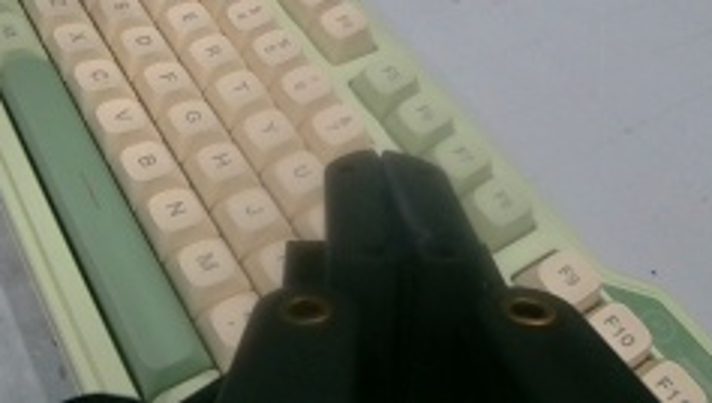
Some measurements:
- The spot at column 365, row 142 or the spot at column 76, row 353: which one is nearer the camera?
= spot at column 76, row 353
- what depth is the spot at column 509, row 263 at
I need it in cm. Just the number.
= 19.2
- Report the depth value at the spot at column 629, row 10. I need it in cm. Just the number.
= 34.4
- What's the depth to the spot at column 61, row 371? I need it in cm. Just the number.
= 17.5
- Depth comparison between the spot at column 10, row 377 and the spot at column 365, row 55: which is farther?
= spot at column 365, row 55
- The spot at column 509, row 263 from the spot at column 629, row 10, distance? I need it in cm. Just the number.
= 21.5
